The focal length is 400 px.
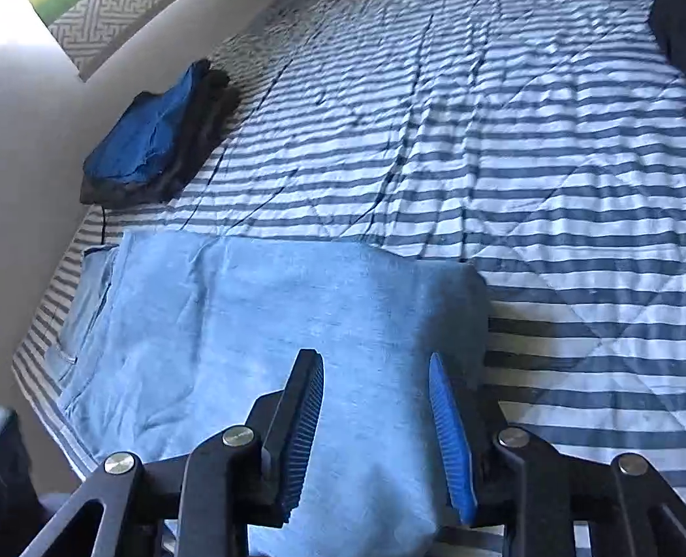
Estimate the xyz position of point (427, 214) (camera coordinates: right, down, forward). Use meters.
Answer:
(0.063, -0.048, 0.296)

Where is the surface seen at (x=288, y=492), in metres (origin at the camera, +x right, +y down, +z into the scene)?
(-0.012, 0.046, 0.079)

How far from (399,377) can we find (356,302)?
5.1 cm

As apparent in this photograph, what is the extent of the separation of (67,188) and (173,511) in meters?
0.79

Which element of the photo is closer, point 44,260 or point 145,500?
point 145,500

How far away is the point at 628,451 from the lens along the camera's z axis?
155 millimetres

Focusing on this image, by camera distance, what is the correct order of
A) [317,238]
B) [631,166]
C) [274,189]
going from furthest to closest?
[274,189], [317,238], [631,166]

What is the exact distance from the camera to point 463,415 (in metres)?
0.09

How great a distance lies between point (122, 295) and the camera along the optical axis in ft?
1.26

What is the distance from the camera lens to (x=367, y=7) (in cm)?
58.6

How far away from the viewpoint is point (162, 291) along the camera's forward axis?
1.132 feet

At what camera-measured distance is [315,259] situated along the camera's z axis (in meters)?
0.25

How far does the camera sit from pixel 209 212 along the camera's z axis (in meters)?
0.45

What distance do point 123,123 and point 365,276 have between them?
23.39 inches

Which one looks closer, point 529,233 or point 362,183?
point 529,233

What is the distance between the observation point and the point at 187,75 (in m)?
0.57

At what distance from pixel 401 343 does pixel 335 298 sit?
0.169 ft
